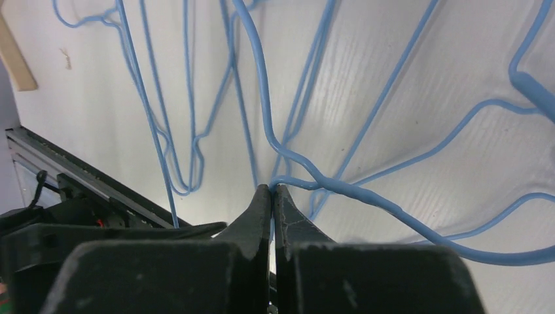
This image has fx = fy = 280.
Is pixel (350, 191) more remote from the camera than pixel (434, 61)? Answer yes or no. yes
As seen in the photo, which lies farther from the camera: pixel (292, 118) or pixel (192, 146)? pixel (192, 146)
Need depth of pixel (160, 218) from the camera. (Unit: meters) 0.409m
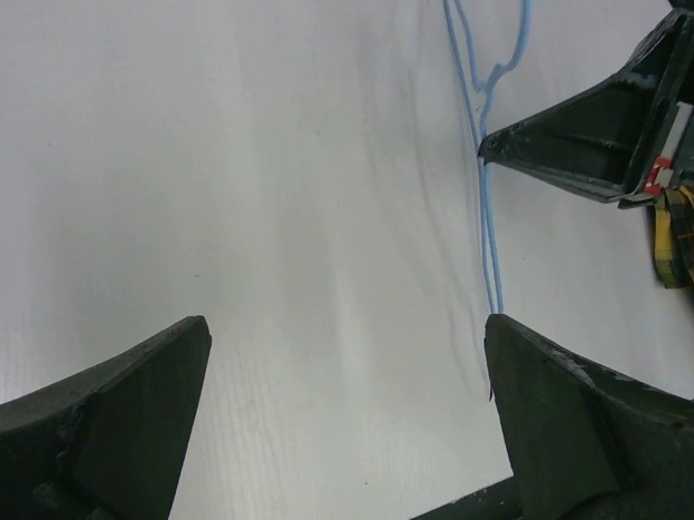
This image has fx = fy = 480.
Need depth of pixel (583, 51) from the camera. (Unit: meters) 0.520m
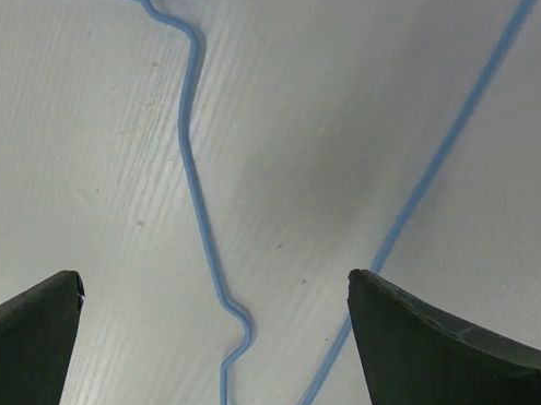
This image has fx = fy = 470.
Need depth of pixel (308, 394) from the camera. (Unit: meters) 0.242m
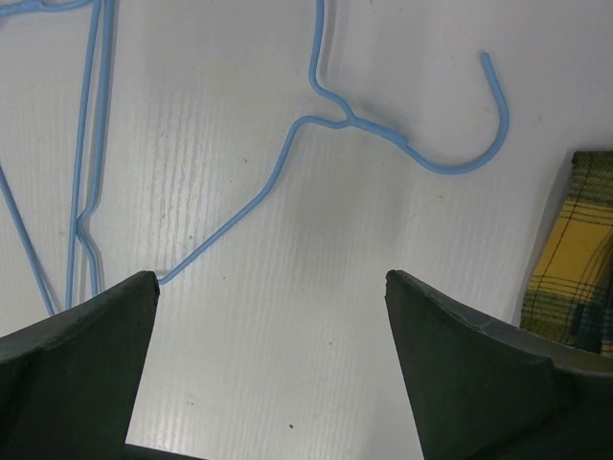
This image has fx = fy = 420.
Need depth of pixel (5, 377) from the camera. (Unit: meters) 0.062m
